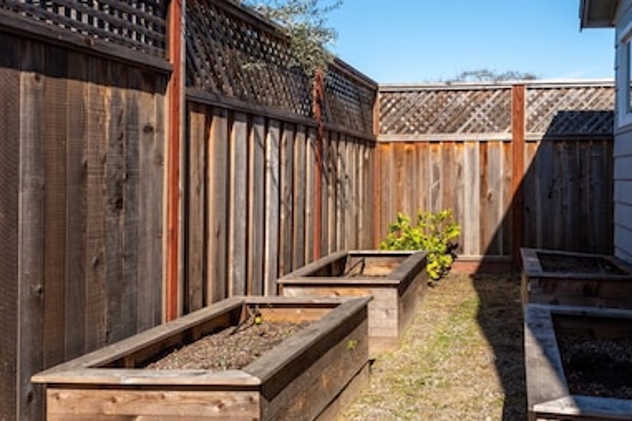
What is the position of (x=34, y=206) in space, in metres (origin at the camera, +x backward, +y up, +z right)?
(-2.40, 0.02, -1.07)

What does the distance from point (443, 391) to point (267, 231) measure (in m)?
1.75

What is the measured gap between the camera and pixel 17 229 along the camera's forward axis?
7.65 ft

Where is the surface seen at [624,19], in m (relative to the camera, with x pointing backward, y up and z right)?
(-5.11, 1.86, 2.99)

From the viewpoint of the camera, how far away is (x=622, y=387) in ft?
7.52

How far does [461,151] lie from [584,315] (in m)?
4.67

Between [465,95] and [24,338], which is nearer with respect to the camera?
[24,338]

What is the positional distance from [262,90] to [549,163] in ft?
14.5

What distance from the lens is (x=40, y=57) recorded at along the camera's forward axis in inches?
94.6

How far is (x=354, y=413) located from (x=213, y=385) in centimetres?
129

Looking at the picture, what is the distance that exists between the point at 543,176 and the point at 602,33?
1.91m

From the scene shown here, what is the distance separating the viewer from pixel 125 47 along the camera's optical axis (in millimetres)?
2832

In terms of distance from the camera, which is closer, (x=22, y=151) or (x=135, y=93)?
(x=22, y=151)

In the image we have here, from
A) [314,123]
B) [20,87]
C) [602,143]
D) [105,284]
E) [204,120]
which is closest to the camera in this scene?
[20,87]

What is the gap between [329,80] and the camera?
19.2ft

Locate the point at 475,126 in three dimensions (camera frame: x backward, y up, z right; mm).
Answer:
(-7448, 1130, 2154)

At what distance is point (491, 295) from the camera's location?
242 inches

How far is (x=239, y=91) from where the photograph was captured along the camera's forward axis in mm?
3899

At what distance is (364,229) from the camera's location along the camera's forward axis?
7.11 metres

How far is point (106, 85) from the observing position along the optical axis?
108 inches

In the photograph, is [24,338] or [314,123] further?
[314,123]

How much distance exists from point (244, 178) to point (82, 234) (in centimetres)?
149

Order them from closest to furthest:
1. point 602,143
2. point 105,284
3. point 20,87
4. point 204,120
point 20,87, point 105,284, point 204,120, point 602,143
